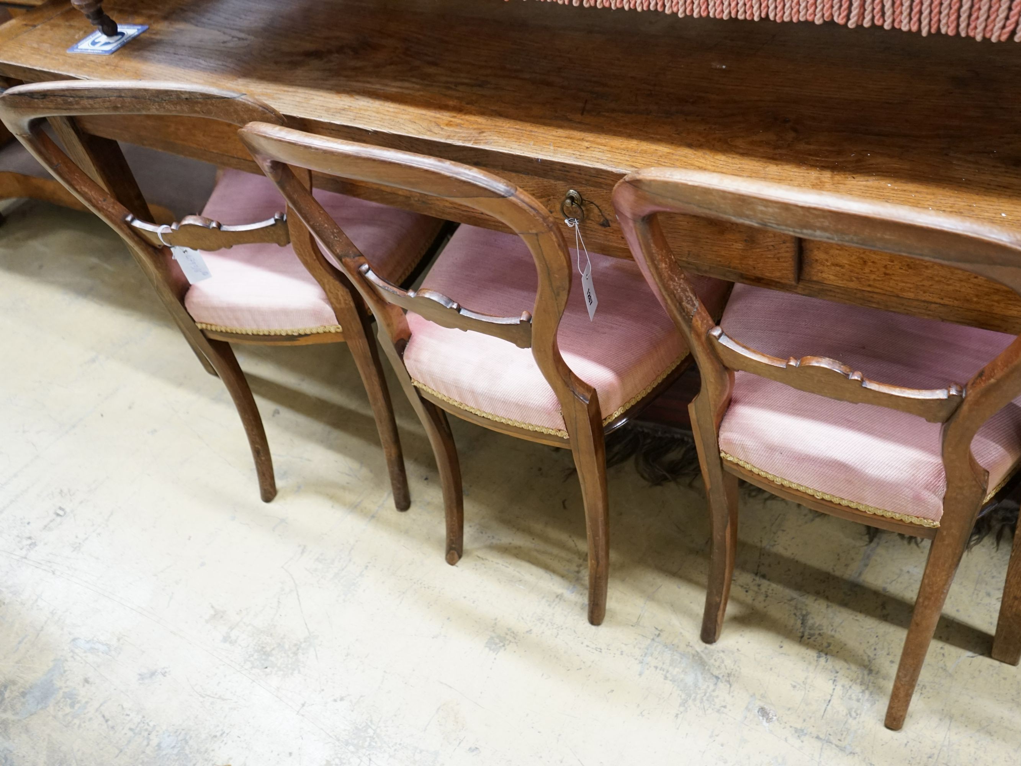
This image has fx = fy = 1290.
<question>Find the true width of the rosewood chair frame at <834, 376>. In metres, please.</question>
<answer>Approximately 0.43 meters.</answer>
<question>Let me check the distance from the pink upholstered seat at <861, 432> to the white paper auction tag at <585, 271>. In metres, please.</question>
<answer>Approximately 0.41 meters.</answer>
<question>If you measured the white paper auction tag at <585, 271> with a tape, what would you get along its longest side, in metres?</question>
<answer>Approximately 0.14 meters.</answer>
